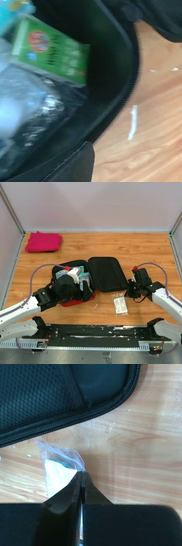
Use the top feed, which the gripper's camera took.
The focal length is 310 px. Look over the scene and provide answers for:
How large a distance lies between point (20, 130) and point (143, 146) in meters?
0.116

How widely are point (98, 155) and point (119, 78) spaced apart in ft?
0.302

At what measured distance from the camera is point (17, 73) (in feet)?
0.813

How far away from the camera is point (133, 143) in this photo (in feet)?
0.966

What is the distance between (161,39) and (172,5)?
0.089 metres

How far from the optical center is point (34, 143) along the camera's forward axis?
254mm

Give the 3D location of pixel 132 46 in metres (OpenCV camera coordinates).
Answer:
(0.028, -0.030, 0.209)

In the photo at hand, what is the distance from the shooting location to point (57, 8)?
0.259 meters

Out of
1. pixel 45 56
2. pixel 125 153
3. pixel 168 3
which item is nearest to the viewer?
pixel 168 3

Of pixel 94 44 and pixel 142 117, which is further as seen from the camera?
pixel 142 117

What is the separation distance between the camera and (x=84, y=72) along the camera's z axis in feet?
0.845

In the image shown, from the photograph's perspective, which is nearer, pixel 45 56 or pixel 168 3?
pixel 168 3

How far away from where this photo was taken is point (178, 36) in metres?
0.214

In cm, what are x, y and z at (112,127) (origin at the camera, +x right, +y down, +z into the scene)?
(2.0, 3.4, 29.0)

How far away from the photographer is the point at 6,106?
0.223 metres

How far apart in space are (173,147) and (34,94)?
147mm

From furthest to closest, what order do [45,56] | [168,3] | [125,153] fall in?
1. [125,153]
2. [45,56]
3. [168,3]

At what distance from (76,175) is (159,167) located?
193 mm

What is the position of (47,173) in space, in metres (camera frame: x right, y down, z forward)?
(-0.014, 0.028, 0.108)

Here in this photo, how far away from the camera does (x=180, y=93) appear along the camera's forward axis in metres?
0.312

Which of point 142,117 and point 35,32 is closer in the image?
point 35,32

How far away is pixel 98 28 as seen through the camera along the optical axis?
0.233 m

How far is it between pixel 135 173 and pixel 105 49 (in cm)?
12.5
